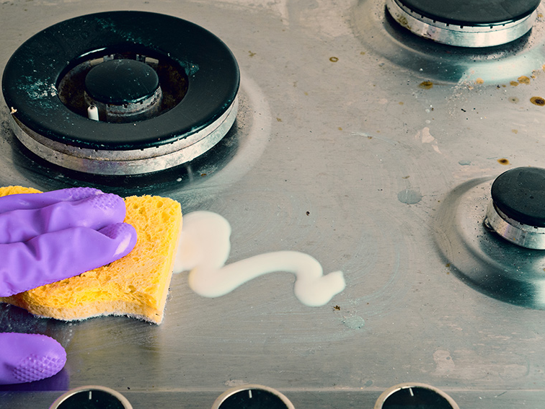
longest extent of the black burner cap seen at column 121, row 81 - 4.2 cm.
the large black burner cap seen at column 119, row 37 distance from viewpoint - 61.1 cm.
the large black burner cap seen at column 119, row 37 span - 13.6 cm.
